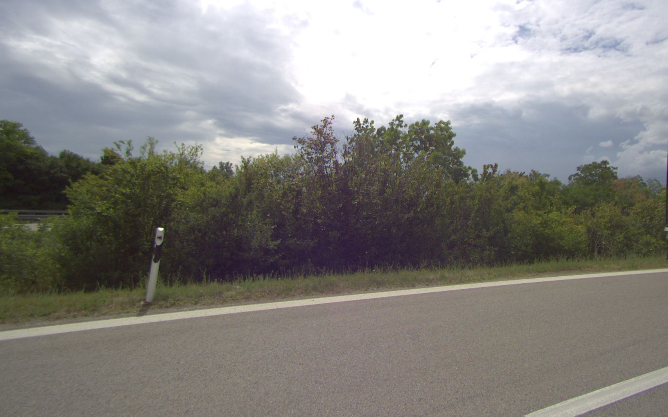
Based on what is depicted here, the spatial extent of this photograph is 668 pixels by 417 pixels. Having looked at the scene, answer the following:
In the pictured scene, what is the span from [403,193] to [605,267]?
619 centimetres

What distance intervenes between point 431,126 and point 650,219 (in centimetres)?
1381

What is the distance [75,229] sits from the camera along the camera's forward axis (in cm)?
1144

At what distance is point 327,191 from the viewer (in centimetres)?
1291

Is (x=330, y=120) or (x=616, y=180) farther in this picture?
(x=616, y=180)

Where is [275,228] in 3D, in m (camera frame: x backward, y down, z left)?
(-12.58, 0.61, 1.89)

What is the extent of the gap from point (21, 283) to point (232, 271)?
5457mm

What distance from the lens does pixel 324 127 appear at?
12476mm

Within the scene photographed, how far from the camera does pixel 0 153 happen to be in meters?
48.7

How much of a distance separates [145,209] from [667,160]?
14012mm

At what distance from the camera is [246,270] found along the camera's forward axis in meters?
11.2

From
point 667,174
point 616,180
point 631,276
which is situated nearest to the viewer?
point 631,276

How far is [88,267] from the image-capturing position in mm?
10622

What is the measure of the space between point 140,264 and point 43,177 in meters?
53.7

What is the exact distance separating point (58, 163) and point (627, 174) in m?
82.5

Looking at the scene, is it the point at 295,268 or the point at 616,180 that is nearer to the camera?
the point at 295,268

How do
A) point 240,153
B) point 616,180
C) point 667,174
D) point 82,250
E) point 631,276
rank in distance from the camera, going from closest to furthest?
point 631,276, point 667,174, point 82,250, point 240,153, point 616,180

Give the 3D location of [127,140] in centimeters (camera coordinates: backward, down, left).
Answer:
(-1341, -225, 712)

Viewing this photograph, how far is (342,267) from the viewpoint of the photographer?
494 inches

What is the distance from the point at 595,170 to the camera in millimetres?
64399

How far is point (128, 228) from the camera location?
1159 centimetres

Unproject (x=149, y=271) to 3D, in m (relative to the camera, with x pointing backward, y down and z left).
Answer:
(-11.01, 1.71, 5.19)

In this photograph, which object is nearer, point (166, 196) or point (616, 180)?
point (166, 196)
